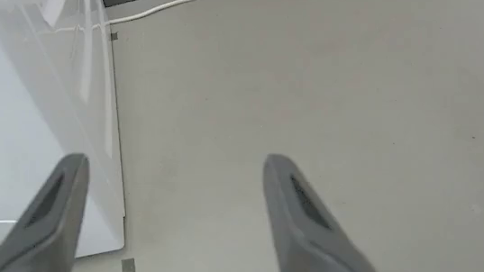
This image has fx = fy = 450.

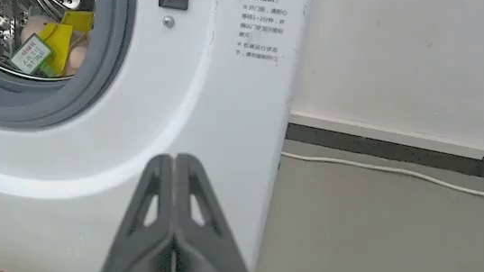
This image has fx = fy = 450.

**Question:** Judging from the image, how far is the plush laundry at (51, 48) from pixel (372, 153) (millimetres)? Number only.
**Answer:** 682

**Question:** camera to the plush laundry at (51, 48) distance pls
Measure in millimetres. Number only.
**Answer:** 545

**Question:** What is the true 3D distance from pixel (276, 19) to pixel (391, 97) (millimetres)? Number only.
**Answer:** 657

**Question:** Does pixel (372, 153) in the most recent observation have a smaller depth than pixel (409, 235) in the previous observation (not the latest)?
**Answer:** No.

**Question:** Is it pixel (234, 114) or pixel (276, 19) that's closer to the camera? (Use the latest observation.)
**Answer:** pixel (276, 19)

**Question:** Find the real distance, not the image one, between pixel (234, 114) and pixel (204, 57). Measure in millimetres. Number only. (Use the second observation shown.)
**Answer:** 50

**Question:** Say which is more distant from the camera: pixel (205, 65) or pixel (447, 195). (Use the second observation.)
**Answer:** pixel (447, 195)

